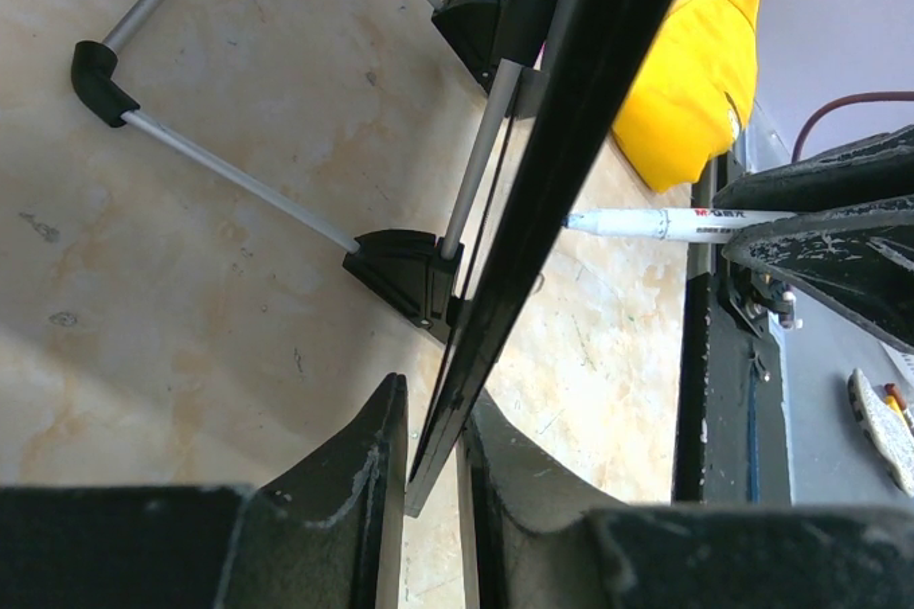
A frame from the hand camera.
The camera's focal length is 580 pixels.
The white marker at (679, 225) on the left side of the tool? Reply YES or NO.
NO
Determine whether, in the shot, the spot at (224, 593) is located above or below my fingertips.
below
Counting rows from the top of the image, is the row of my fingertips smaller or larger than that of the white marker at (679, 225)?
larger
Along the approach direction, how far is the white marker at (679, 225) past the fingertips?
4.8 centimeters
